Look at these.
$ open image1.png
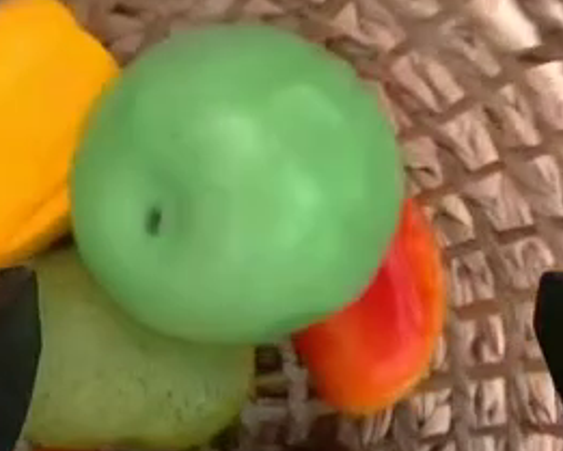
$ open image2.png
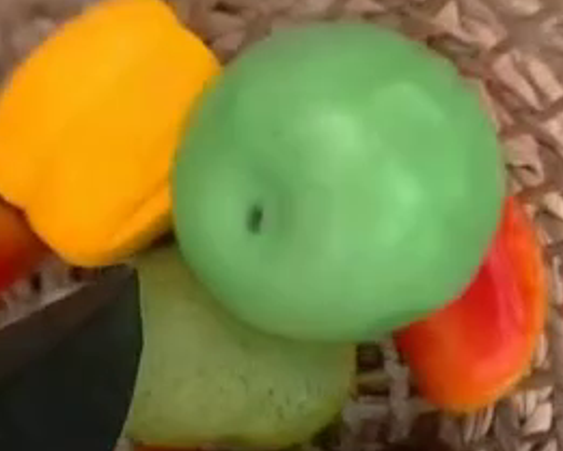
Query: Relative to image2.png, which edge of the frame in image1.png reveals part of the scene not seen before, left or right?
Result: right
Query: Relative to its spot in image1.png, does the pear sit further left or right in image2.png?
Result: right
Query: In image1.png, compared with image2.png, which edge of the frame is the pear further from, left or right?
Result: right
